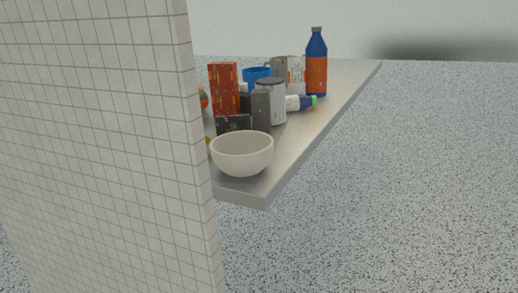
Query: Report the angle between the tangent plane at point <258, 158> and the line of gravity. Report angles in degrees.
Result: 4°.
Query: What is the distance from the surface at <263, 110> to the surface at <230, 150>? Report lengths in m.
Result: 0.149 metres.
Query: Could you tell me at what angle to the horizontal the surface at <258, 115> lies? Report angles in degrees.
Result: 90°.
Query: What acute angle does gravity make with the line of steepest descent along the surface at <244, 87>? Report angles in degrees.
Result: 1°.
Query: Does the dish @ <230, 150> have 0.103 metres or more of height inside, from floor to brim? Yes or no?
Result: No.
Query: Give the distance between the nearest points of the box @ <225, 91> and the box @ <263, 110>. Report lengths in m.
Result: 0.081 metres.
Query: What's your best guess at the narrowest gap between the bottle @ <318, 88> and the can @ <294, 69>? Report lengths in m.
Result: 0.007 metres.
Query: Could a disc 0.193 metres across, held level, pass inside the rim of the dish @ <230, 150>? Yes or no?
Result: No.
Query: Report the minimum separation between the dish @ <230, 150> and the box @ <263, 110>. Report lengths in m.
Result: 0.109 metres.
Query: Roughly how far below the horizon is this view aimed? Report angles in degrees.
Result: 24°.
